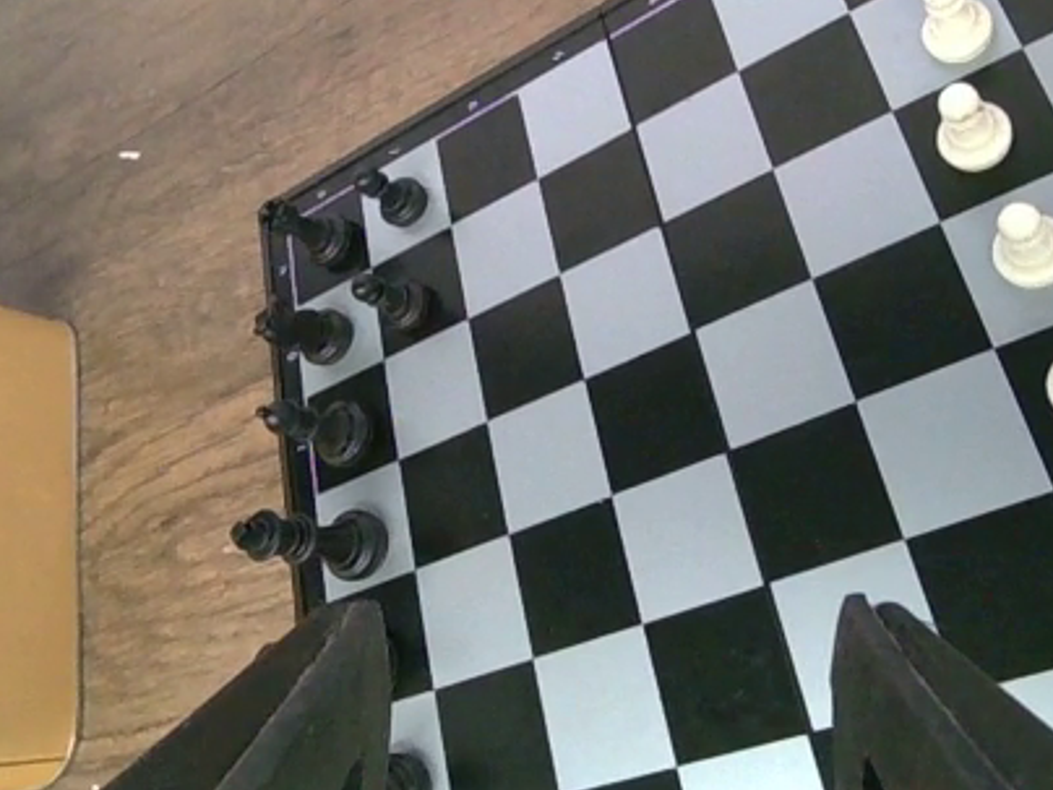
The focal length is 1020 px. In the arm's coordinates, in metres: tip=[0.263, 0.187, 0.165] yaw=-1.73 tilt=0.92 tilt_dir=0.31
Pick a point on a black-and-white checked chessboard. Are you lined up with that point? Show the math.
Black-and-white checked chessboard: pixel (720, 389)
Where the gripper would land if it went straight down: (950, 673)
Gap right in the image ≈ -0.047 m
Gap up in the image ≈ 0.064 m
Image right, in the arm's axes = (cos(yaw), sin(yaw)) = (cos(-1.73), sin(-1.73)) = (-0.159, -0.987)
Image up, in the arm's axes = (-sin(yaw), cos(yaw)) = (0.987, -0.159)
Move = gap right × image right + gap up × image up = -0.047 × (-0.159, -0.987) + 0.064 × (0.987, -0.159) = (0.071, 0.036) m
New position = tip + move = (0.263, 0.187) + (0.071, 0.036) = (0.334, 0.223) m
Distance to move = √(0.071² + 0.036²) = 0.080 m
Lined up (within 0.02 m)? 0.080 ≥ 0.02, so no
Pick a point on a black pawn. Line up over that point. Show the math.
Black pawn: pixel (402, 196)
Where the gripper would land if it went straight down: (950, 673)
Gap right in the image ≈ -0.143 m
Gap up in the image ≈ 0.134 m
Image right, in the arm's axes = (cos(yaw), sin(yaw)) = (cos(-1.73), sin(-1.73)) = (-0.159, -0.987)
Image up, in the arm's axes = (-sin(yaw), cos(yaw)) = (0.987, -0.159)
Move = gap right × image right + gap up × image up = -0.143 × (-0.159, -0.987) + 0.134 × (0.987, -0.159) = (0.155, 0.120) m
New position = tip + move = (0.263, 0.187) + (0.155, 0.120) = (0.418, 0.307) m
Distance to move = √(0.155² + 0.120²) = 0.196 m
Lined up before the move (within 0.02 m)? 0.196 ≥ 0.02, so no
